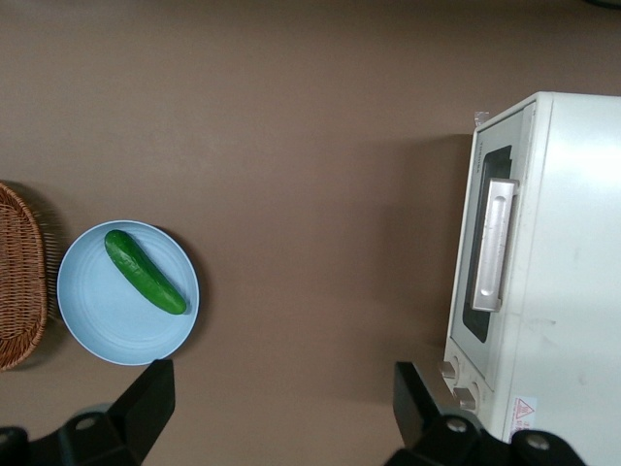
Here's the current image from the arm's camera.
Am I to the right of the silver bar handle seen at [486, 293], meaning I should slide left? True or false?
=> False
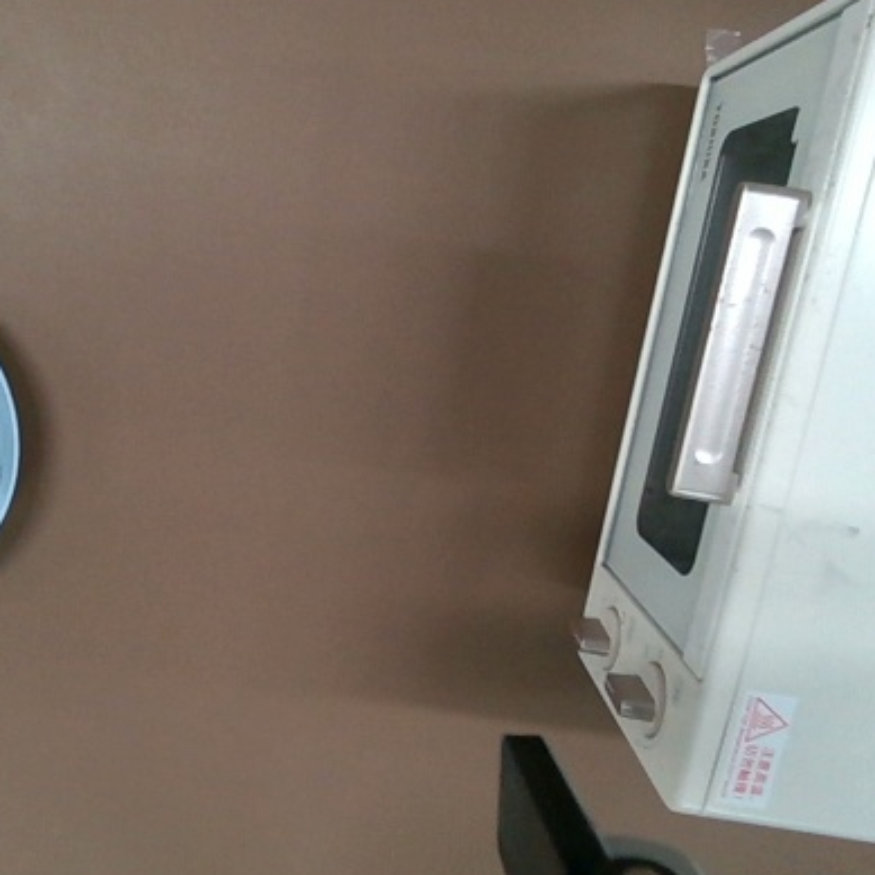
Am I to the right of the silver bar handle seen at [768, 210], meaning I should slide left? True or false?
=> False
